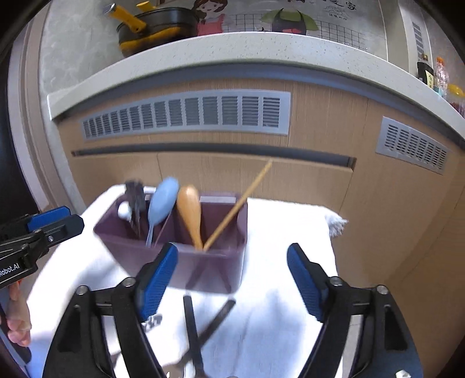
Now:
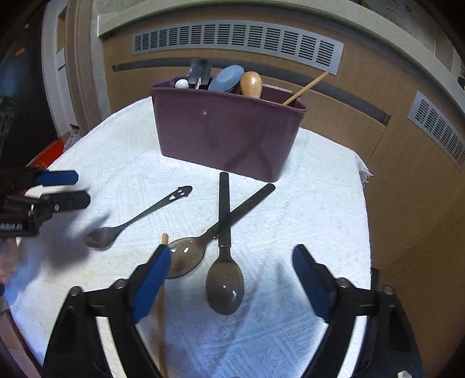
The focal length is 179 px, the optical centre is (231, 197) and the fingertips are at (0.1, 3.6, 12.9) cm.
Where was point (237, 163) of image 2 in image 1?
[197, 279]
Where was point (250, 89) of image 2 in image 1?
[188, 214]
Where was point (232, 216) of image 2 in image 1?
[200, 340]
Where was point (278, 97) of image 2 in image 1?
[220, 212]
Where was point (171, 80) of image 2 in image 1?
[114, 204]
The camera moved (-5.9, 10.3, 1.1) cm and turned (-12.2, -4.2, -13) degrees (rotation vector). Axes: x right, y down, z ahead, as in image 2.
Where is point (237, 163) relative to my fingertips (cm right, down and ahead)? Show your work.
Match in image 1: (197, 279)
Lens distortion: too large to triangulate
Estimated depth ≈ 22.2 cm
Right of the camera = (x - centre x) * depth / focal length = (237 - 231) * 22.2 / 179 = 0.7 cm
Down from the camera = (y - centre y) * depth / focal length = (163 - 197) * 22.2 / 179 = -4.2 cm
Offset = (right, down, depth) - fingertips = (0.7, -4.2, 22.2) - (0.1, 3.6, 12.9) = (0.6, -7.8, 9.3) cm
Between the fingers? no
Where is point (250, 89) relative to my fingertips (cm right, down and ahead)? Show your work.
Match in image 1: (188, 214)
Lens distortion: too large to triangulate
Estimated depth ≈ 20.1 cm
Right of the camera ≈ 2.4 cm
Down from the camera ≈ -13.9 cm
Offset = (right, down, depth) - fingertips = (2.4, -13.9, 20.1) - (0.1, 3.6, 12.9) = (2.3, -17.5, 7.2) cm
Between the fingers? no
